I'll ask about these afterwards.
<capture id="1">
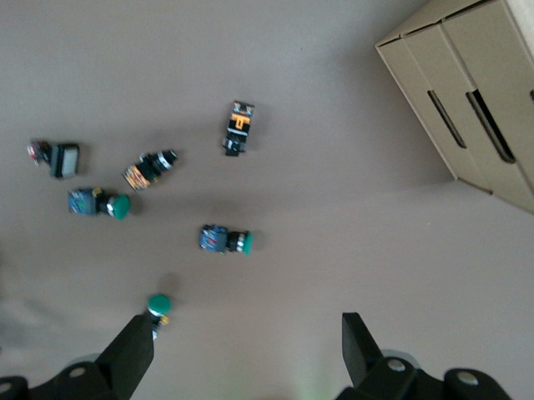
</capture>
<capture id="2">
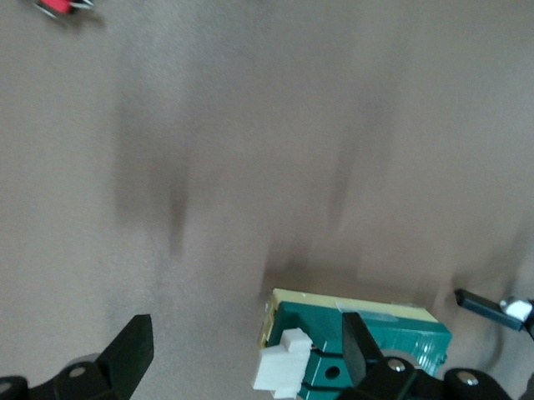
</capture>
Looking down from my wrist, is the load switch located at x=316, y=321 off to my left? no
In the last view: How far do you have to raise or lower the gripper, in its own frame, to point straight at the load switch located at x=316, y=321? down: 1.1cm
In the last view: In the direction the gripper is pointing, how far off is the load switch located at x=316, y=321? 1.8cm
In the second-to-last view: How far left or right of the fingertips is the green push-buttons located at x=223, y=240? left: 5.6cm
